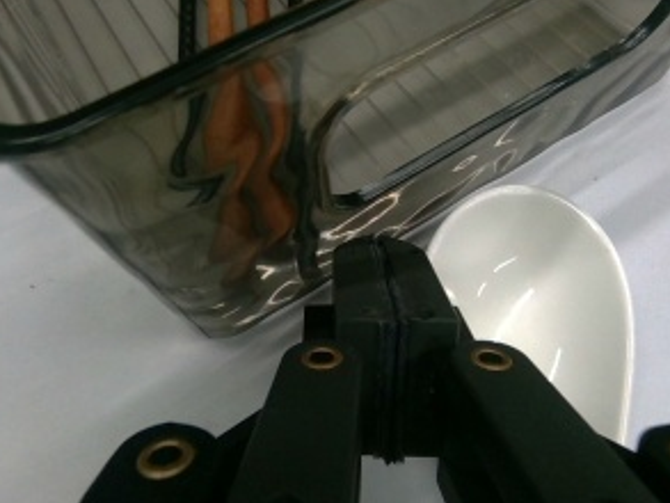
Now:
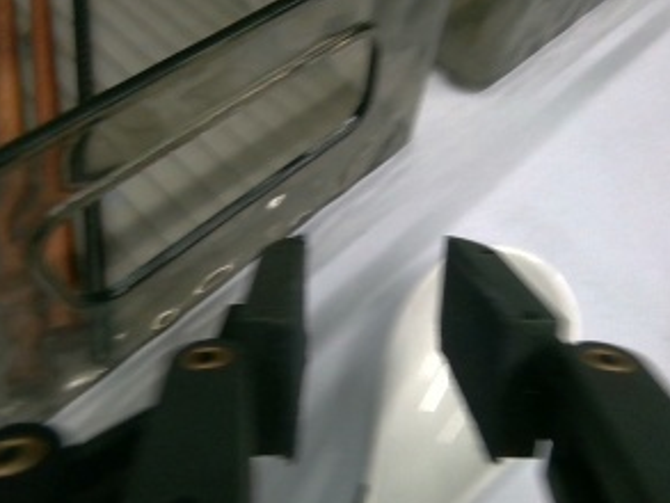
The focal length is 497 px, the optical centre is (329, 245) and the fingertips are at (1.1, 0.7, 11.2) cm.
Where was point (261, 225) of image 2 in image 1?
[498, 149]
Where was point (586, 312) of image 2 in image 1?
out of view
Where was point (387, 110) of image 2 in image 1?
out of view
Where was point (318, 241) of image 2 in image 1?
[545, 179]
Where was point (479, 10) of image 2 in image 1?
out of view
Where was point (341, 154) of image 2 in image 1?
[600, 80]
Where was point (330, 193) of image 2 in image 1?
[568, 125]
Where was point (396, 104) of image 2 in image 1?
out of view
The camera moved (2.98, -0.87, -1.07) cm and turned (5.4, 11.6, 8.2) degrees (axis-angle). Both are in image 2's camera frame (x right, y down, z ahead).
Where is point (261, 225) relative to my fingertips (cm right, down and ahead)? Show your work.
Match in image 1: (498, 149)
Lens distortion: small
Corrected for the turn = (498, 149) rotated by (-5.4, -11.6, -8.2) degrees = (379, 185)
Shift in x = 379 - 261 = 118 px
Pixels from centre = 379 - 329 = 50 px
Depth = (focal length * move right - pixels from centre * move ahead) / shift = (497 * 2.98 - 50 * (-1.07)) / 118 = (1481.06 - (-53.5)) / 118 = 1534.56 / 118 = 13.0 cm
Right of the camera = (x - centre x) * depth / focal length = (261 - 329) * 13.0 / 497 = -1.8 cm
Down from the camera = (y - centre y) * depth / focal length = (225 - 245) * 13.0 / 497 = -0.5 cm
From the fingertips = (right, down, depth) - fingertips = (-1.8, -0.5, 13.0) - (1.1, 0.7, 11.2) = (-2.9, -1.2, 1.8) cm
Would the fingertips close on that exact spot? no
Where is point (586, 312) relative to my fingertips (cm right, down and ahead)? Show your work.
Match in image 1: out of view, so can't triangulate
Estimated depth ≈ 14.2 cm
Right of the camera = (x - centre x) * depth / focal length = (586 - 329) * 14.2 / 497 = 7.3 cm
Down from the camera = (y - centre y) * depth / focal length = (312 - 245) * 14.2 / 497 = 1.9 cm
From the fingertips = (right, down, depth) - fingertips = (7.3, 1.9, 14.2) - (1.1, 0.7, 11.2) = (6.2, 1.2, 3.0) cm
Would the fingertips close on that exact spot? no
